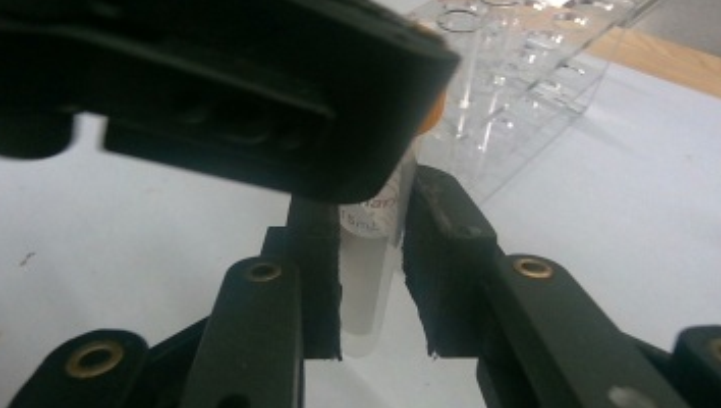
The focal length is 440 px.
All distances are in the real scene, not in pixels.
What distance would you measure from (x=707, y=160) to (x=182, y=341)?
0.30m

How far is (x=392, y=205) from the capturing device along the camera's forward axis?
88mm

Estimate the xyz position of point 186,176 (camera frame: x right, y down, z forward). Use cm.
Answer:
(-10.0, -1.6, 25.1)

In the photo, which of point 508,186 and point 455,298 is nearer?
point 455,298

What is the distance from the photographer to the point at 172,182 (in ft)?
0.81

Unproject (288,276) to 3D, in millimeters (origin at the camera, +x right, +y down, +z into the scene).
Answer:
(-11, 11, 69)

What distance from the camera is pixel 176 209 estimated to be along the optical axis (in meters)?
0.23

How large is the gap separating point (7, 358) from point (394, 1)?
373 mm

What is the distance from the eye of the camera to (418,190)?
9.0cm

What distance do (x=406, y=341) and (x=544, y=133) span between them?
0.520 feet

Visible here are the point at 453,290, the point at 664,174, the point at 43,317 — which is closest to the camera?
the point at 453,290

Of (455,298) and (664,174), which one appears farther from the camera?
(664,174)

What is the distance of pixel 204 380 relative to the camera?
0.05m

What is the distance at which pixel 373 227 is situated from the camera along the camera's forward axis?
0.09 metres

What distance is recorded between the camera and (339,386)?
0.567 feet

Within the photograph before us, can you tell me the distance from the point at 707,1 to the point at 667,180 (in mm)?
2304

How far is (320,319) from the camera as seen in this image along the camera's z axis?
0.255ft

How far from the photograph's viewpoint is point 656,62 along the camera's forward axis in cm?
36.7

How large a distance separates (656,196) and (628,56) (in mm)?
189

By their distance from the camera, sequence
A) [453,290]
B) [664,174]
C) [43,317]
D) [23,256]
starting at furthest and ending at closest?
[664,174] → [23,256] → [43,317] → [453,290]

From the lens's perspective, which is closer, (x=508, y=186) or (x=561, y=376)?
(x=561, y=376)

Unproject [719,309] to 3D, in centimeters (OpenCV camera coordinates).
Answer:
(15.5, 4.5, 19.7)

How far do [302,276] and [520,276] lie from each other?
0.116 ft
